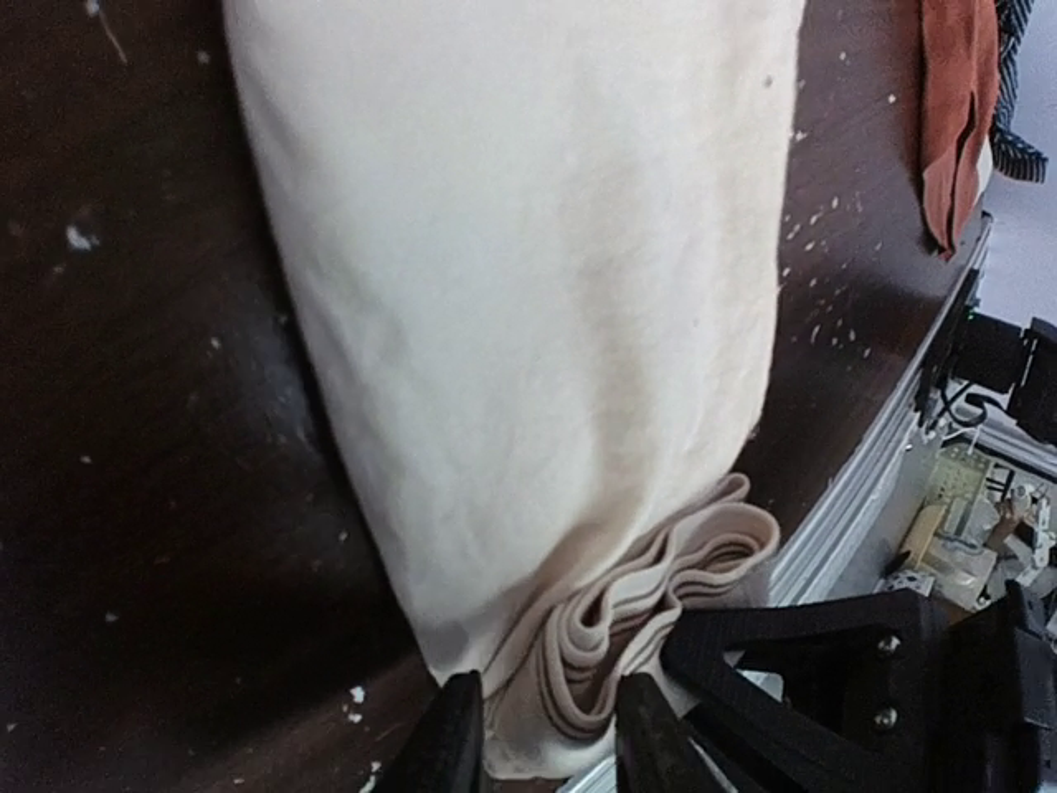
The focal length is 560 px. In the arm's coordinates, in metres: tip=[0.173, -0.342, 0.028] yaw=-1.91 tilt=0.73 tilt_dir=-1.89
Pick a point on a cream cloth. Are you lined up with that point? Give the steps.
Cream cloth: at (522, 197)
Spot straight below the gripper: (549, 696)
Error right in the picture ≈ 0.008 m, ignoring height (the point only appears left of the landing spot because of the viewpoint)
Error up in the picture ≈ 0.083 m
Picture right, in the arm's axes = (cos(yaw), sin(yaw)) = (cos(-1.91), sin(-1.91)) = (-0.333, -0.943)
Picture up, in the arm's axes = (-sin(yaw), cos(yaw)) = (0.943, -0.333)
Move = error right × picture right + error up × picture up = 0.008 × (-0.333, -0.943) + 0.083 × (0.943, -0.333) = (0.076, -0.035) m
New position = tip + move = (0.173, -0.342) + (0.076, -0.035) = (0.249, -0.377) m
Length of the move = √(0.076² + (-0.035)²) = 0.084 m
Lined up (within 0.02 m)? 0.084 ≥ 0.02, so no
